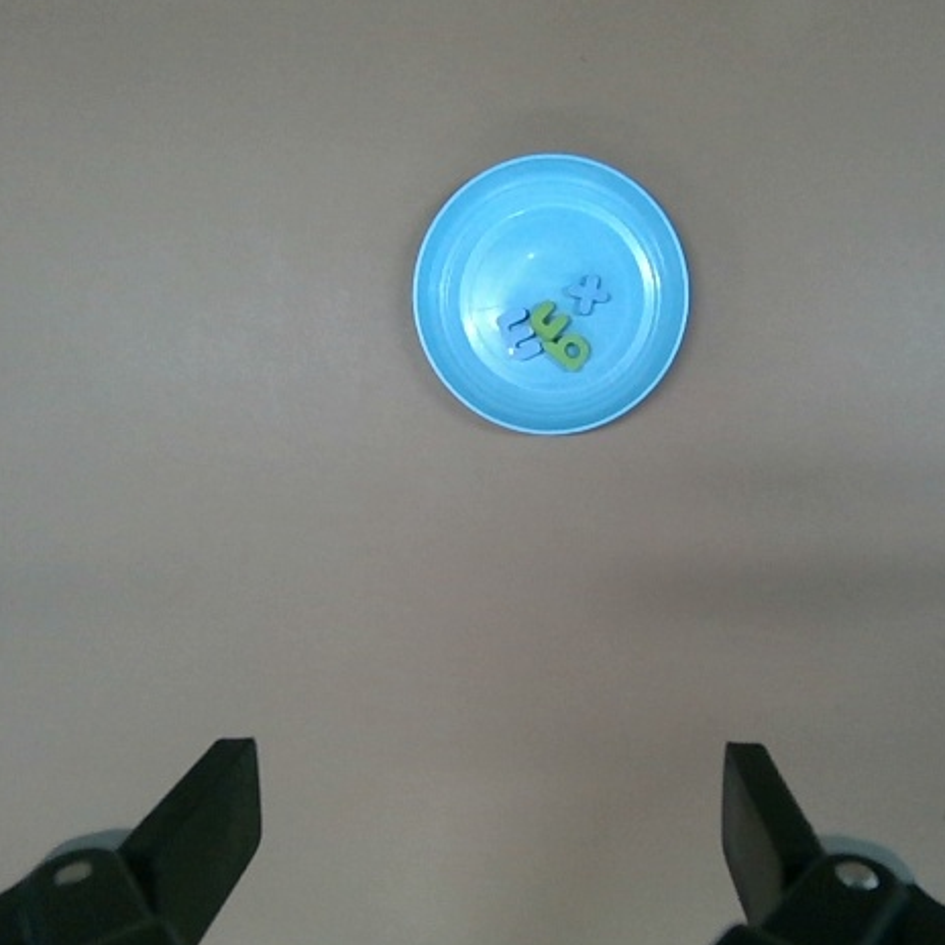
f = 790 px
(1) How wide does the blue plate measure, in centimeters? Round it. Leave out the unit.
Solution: 20
